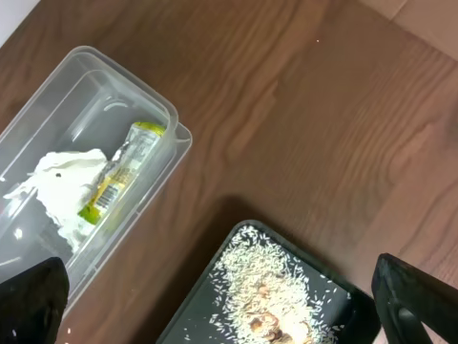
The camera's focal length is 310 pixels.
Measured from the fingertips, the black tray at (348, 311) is 33.7 cm away.
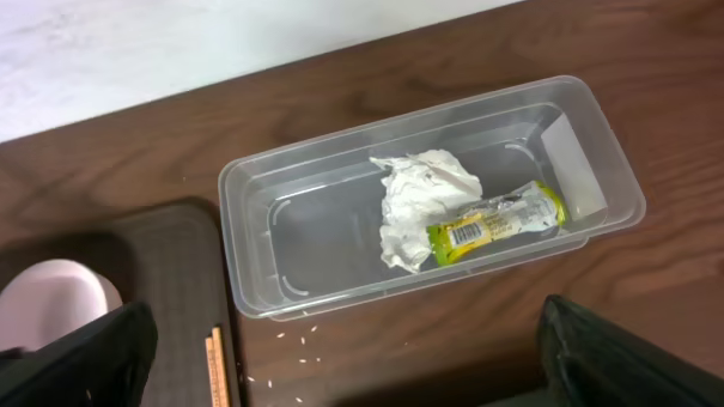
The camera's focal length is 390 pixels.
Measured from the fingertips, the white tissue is 30.0 cm away.
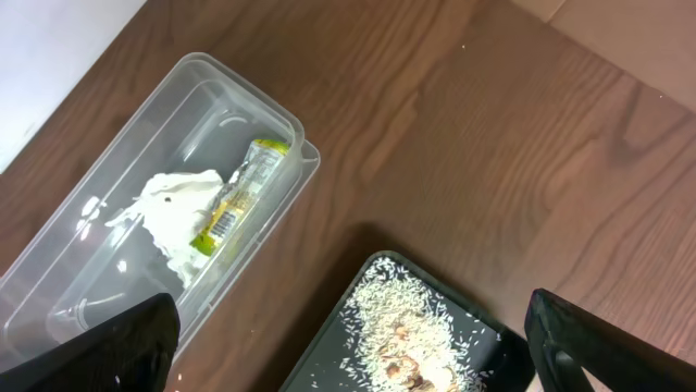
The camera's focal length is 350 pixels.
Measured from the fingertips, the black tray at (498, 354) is 33.7 cm away.
